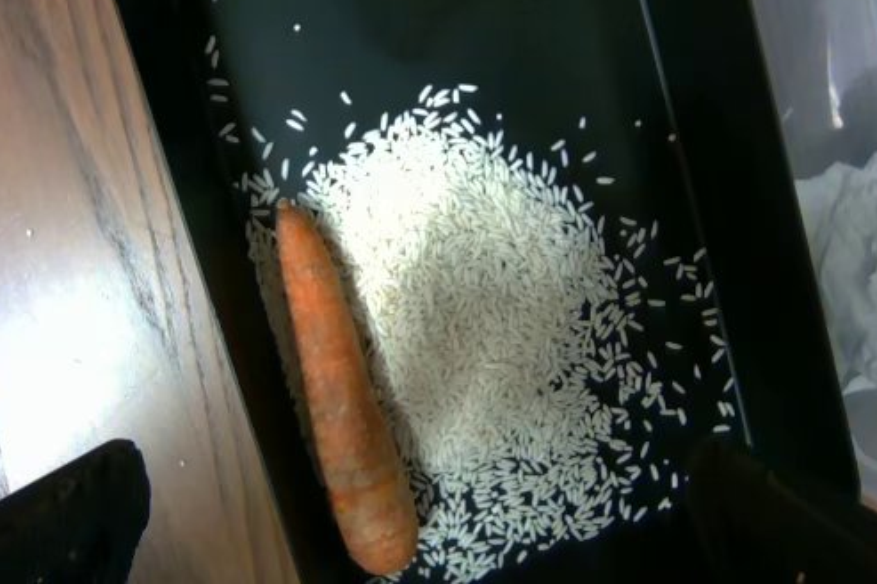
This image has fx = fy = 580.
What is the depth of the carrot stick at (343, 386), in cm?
18.4
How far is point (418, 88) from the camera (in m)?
0.21
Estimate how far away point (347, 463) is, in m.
0.19
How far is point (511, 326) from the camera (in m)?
0.22
